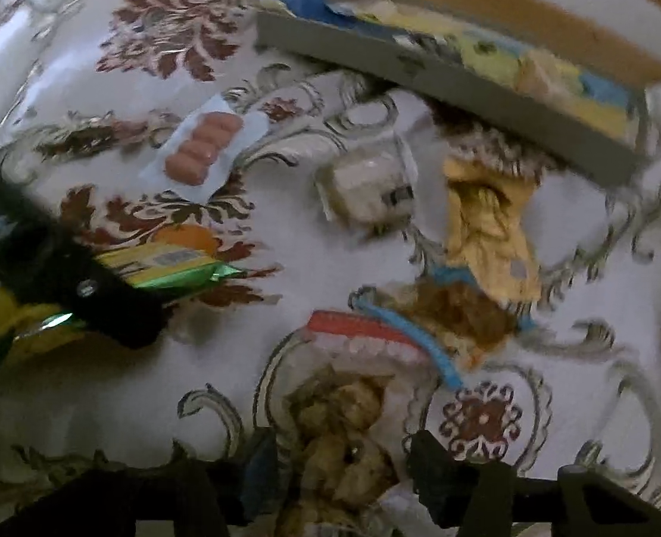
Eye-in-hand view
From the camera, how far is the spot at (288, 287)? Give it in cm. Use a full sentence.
The spot at (288, 287) sits 23.2 cm from the camera.
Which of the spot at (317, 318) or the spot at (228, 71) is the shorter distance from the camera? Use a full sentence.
Comparing how far the spot at (317, 318) and the spot at (228, 71) are from the camera, the nearer is the spot at (317, 318).
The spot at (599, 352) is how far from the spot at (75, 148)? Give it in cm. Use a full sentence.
A string stretched from the spot at (75, 148) to the spot at (599, 352) would measure 36.4 cm.
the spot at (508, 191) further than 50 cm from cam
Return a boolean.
false
